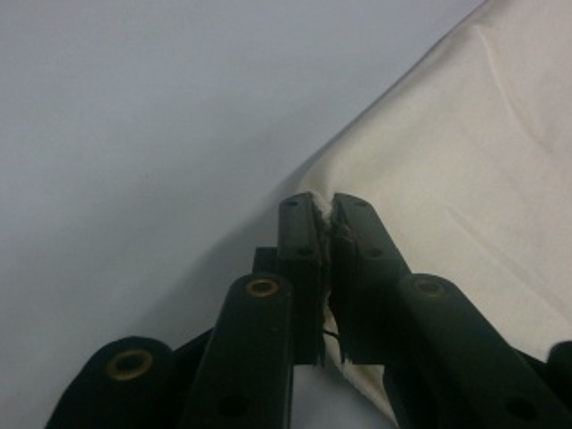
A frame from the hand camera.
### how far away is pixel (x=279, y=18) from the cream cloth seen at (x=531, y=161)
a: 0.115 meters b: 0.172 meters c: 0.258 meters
a

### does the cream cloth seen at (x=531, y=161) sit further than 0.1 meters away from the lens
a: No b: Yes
b

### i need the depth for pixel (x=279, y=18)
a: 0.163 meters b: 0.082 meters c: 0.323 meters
a

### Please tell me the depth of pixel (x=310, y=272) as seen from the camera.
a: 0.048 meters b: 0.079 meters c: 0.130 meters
b

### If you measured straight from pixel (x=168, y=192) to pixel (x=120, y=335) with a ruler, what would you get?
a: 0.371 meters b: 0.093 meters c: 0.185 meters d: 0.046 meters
d

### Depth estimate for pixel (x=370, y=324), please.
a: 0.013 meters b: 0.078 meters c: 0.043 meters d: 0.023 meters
b

